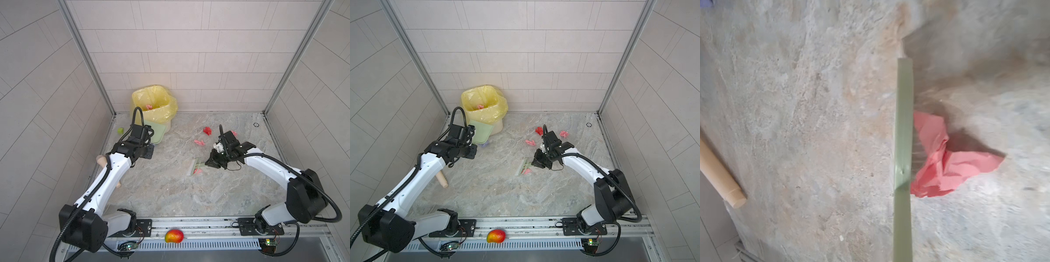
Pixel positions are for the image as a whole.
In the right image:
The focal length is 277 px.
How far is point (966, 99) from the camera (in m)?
0.169
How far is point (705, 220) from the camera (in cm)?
65.3
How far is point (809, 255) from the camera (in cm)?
41.7
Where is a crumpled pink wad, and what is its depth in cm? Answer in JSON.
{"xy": [945, 158], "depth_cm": 18.7}
